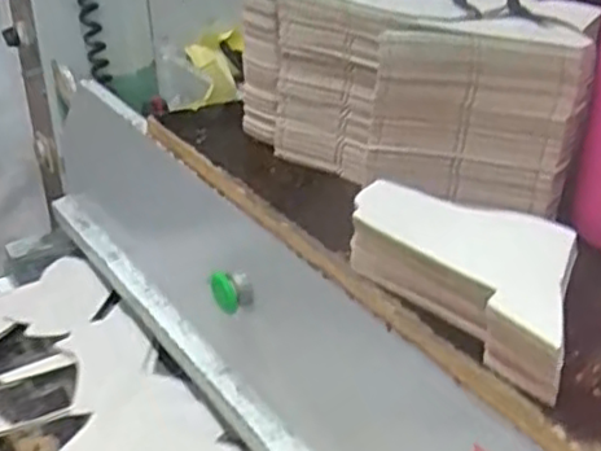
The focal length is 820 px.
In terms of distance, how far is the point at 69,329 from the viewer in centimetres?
97.9

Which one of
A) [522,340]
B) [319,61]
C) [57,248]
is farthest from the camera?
[57,248]

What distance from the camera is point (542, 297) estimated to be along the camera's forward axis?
1.485 ft

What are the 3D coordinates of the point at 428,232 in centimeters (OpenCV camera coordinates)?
(8.2, 0.5, 52.7)

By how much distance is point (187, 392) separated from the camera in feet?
2.86

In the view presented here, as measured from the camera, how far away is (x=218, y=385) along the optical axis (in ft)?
2.61

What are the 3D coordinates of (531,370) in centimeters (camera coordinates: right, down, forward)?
(12.4, 7.8, 43.9)

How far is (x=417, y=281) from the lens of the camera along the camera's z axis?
1.730 ft

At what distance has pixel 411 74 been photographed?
0.57 metres

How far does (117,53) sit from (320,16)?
1.713 ft

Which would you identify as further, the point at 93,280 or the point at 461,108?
the point at 93,280

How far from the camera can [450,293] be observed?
1.651ft

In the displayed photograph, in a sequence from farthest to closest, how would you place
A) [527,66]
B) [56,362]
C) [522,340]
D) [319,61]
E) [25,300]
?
[25,300]
[56,362]
[319,61]
[527,66]
[522,340]

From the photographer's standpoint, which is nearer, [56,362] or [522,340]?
[522,340]

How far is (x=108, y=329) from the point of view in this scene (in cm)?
99.0

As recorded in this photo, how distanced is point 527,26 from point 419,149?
0.12 meters

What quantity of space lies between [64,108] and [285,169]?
0.47 m

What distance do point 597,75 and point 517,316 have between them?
0.743 feet

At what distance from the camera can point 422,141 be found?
23.59 inches

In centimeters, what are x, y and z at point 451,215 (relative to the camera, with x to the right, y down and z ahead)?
(10.1, -0.7, 54.7)

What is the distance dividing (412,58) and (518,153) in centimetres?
10.2

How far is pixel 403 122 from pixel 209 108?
0.33m

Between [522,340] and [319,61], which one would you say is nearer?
[522,340]
